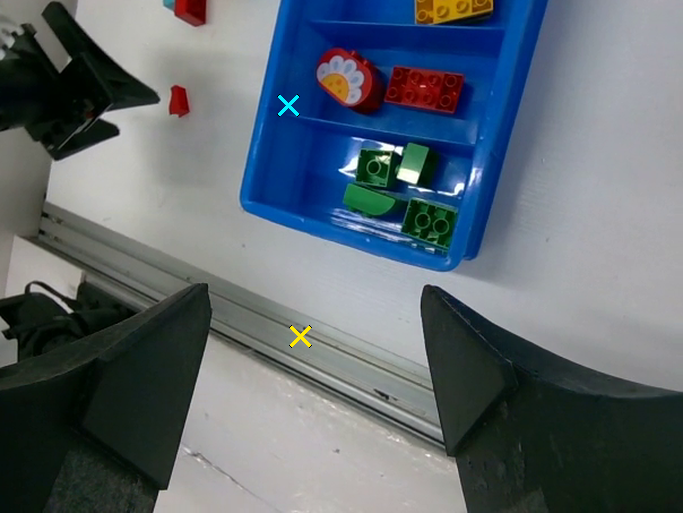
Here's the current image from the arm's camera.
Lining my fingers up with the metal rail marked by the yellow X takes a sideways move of 1 inch left.
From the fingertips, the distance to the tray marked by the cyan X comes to 11 inches.
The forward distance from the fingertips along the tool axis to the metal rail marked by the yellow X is 6 inches.
